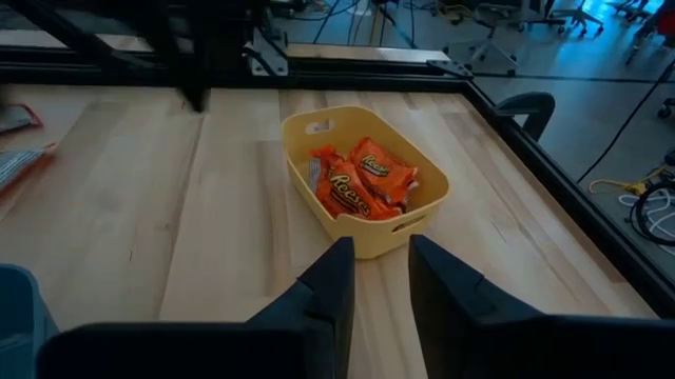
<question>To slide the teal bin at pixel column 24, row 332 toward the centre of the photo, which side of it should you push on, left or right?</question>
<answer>Left</answer>
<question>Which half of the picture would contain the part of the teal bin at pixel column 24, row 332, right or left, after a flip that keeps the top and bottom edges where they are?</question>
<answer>Right</answer>
